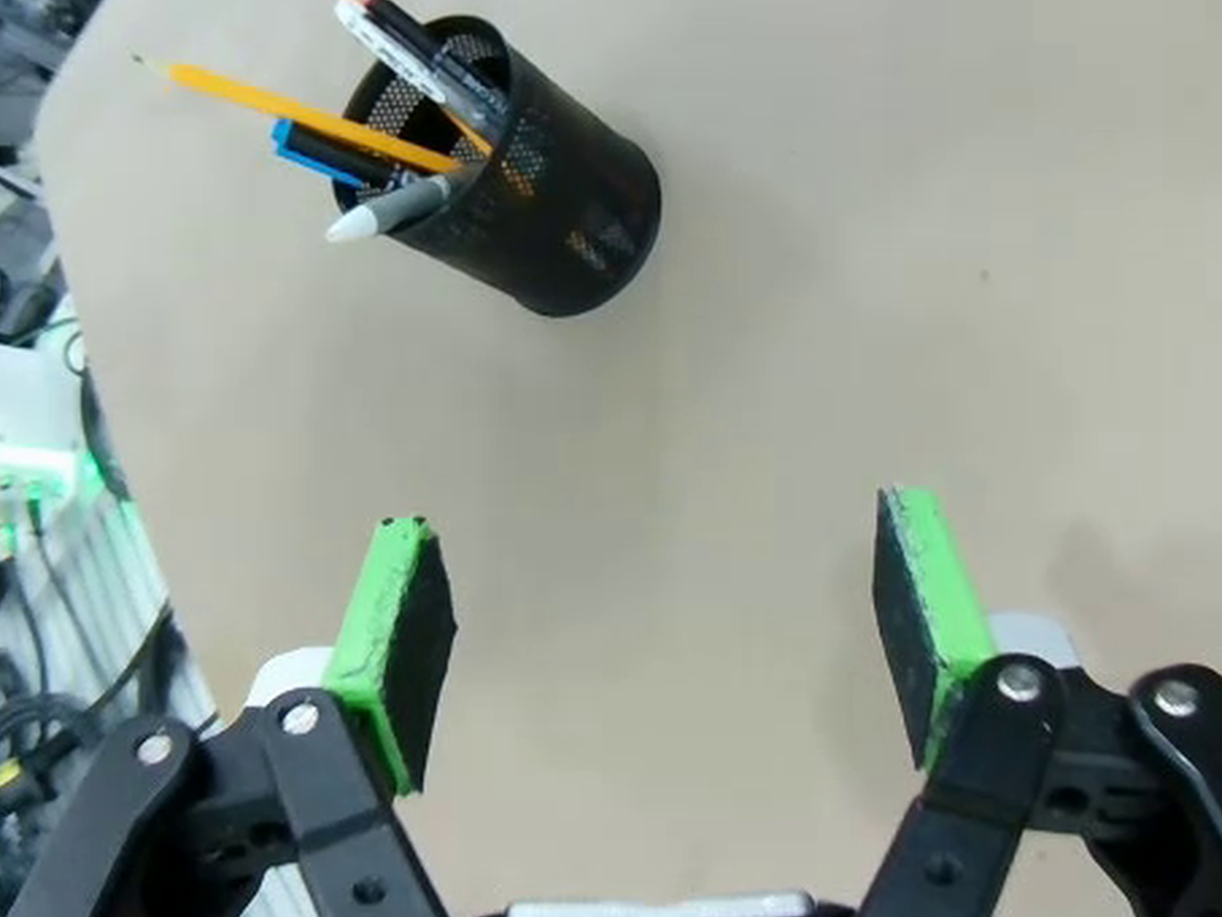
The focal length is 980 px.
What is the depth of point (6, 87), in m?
2.388
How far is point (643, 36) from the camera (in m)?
0.408
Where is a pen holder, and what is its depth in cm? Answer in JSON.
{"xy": [551, 222], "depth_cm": 33.2}
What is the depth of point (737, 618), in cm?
31.9
